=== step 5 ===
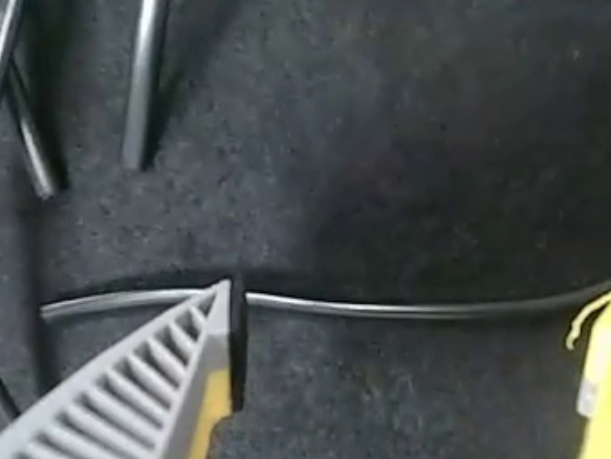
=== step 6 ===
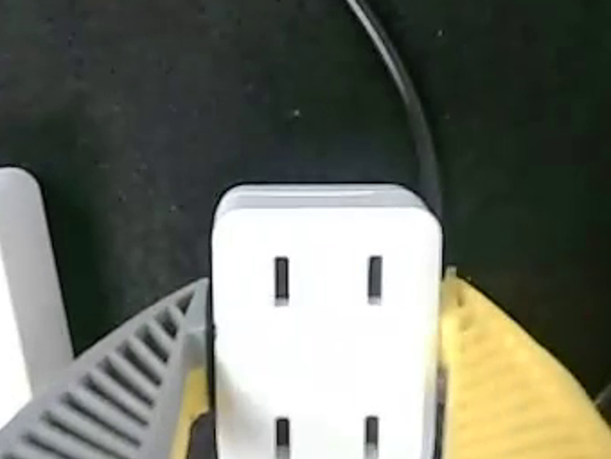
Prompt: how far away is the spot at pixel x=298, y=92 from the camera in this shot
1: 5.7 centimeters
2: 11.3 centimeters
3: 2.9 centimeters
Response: 2

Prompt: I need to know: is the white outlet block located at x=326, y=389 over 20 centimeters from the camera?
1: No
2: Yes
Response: 1

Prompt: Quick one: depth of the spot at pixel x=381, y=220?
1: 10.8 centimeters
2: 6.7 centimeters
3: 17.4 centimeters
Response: 1

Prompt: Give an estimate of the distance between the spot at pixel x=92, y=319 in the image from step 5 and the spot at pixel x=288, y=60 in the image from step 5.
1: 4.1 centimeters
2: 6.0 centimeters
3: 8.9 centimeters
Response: 2

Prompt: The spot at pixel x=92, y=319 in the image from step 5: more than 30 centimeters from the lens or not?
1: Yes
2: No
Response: 2

